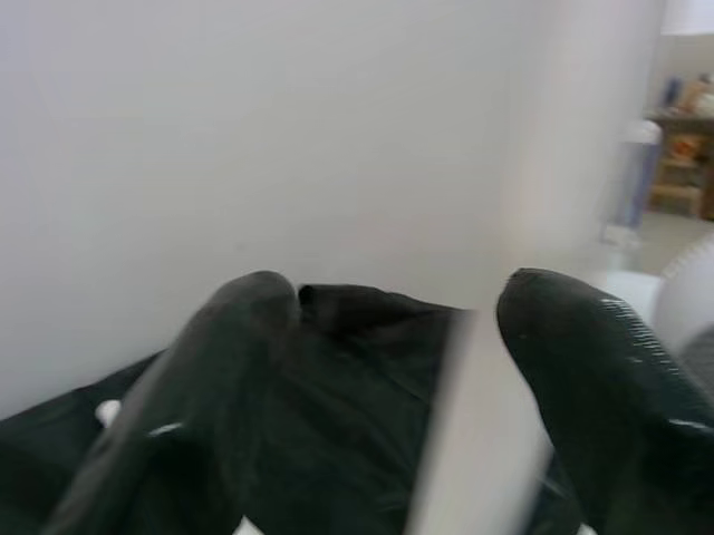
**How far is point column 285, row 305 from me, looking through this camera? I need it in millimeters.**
88 millimeters

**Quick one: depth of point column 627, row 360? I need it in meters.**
0.064 meters

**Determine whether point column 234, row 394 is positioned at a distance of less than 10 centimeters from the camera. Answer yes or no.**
yes

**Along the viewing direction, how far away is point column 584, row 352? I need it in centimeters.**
7.0 centimeters

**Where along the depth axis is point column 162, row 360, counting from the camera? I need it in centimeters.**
6.4 centimeters

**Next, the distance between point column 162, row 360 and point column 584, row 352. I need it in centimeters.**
6.3 centimeters

